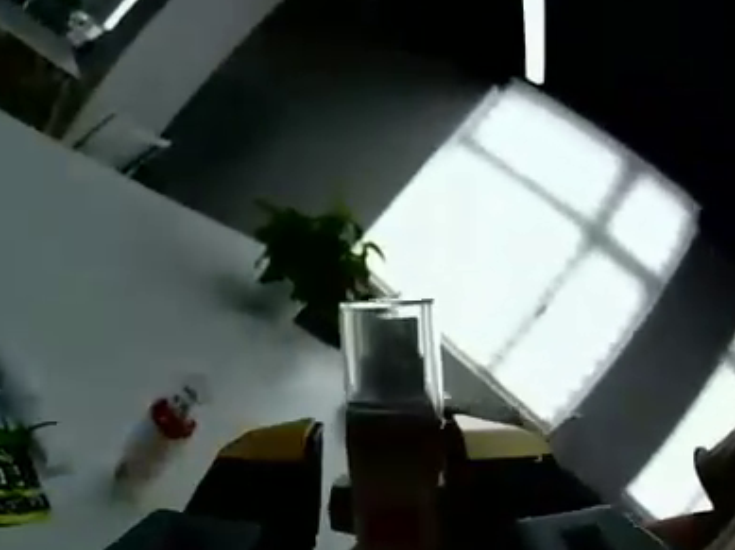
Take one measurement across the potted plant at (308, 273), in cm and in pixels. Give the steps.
Real size ≈ 30.1 cm
Opposite edges: (262, 273), (370, 275)
Size in pixels = √((370 - 262)² + (275 - 273)²) = 108 px
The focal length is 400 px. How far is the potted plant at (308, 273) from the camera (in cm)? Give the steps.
Depth = focal length · real size / size in pixels = 400 · 30.1 / 108 = 111.5 cm
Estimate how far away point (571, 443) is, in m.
1.893
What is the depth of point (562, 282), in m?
2.184
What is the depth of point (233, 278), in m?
1.121
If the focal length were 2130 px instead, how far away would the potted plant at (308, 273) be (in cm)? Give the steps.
Depth = focal length · real size / size in pixels = 2130 · 30.1 / 108 = 593.6 cm
